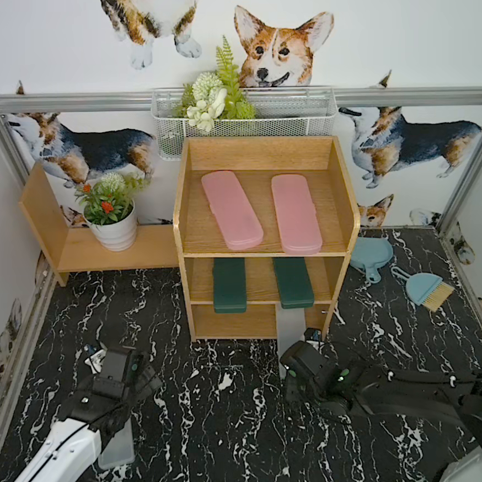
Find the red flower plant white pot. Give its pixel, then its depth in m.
(110, 209), 0.994 m
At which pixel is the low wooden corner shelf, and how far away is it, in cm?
(70, 249), 111.7 cm
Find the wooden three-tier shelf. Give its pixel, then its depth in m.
(332, 196), 0.862 m
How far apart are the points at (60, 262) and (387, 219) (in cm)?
95.5
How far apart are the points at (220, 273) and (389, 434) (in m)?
0.490
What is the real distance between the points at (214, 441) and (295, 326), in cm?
31.6
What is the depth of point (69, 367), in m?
0.965
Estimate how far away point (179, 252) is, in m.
0.756
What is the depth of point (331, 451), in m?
0.842
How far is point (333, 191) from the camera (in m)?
0.870
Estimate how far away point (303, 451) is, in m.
0.843
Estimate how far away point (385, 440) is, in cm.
85.7
